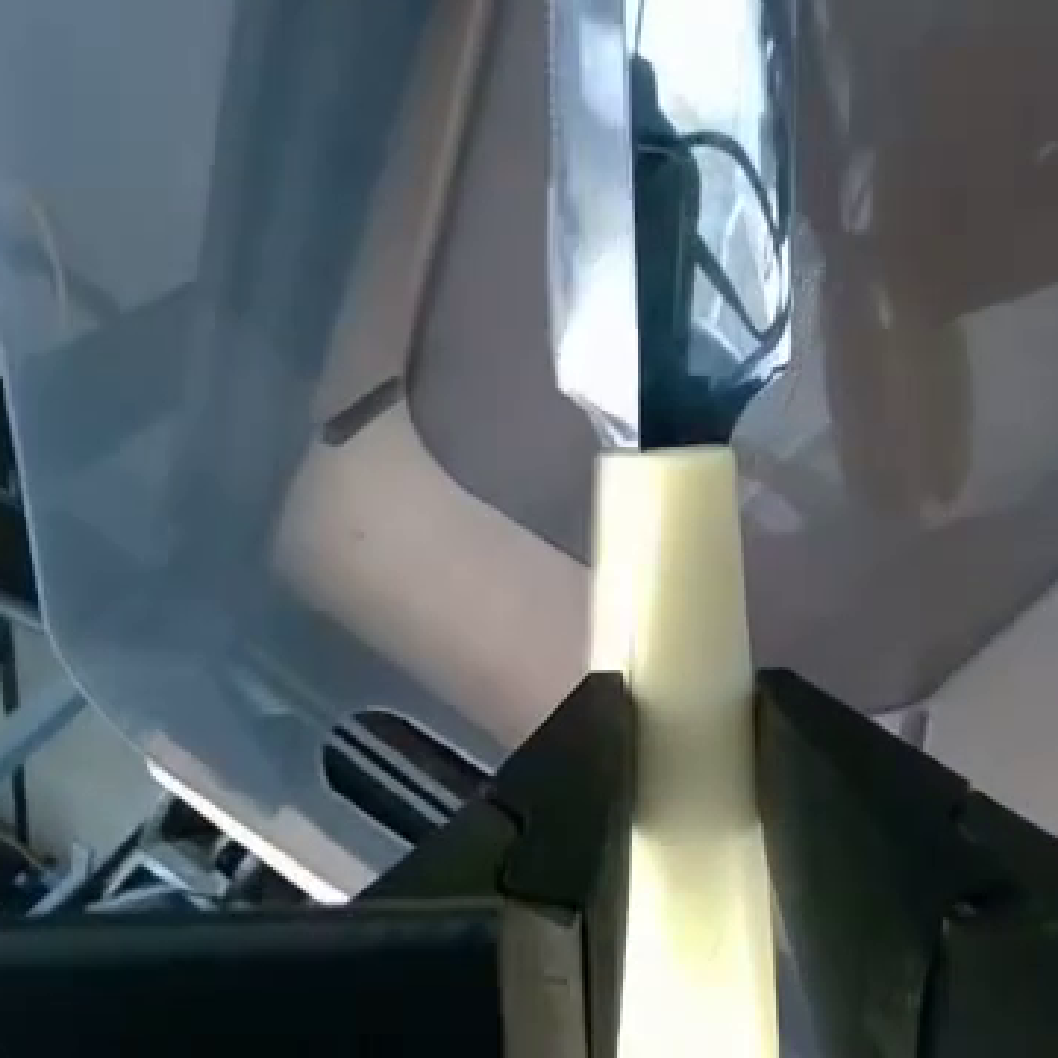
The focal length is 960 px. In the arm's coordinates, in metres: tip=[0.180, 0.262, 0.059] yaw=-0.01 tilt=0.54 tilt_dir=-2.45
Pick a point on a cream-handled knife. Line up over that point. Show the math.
Cream-handled knife: at (665, 592)
Where the gripper would land: (827, 422)
Error right in the picture ≈ -0.003 m
Error up in the picture ≈ 0.018 m (as if seen from straight overhead; perspective puts the point's pixel below the landing spot)
Picture right, in the arm's axes = (cos(yaw), sin(yaw)) = (cos(-0.01), sin(-0.01)) = (1.000, -0.010)
Picture up, in the arm's axes = (-sin(yaw), cos(yaw)) = (0.010, 1.000)
Move = error right × picture right + error up × picture up = -0.003 × (1.000, -0.010) + 0.018 × (0.010, 1.000) = (-0.003, 0.018) m
Goal = tip + move = (0.180, 0.262) + (-0.003, 0.018) = (0.177, 0.280) m
Distance to move = √((-0.003)² + 0.018²) = 0.018 m
Lined up before moving (within 0.02 m)? 0.018 < 0.02, so yes
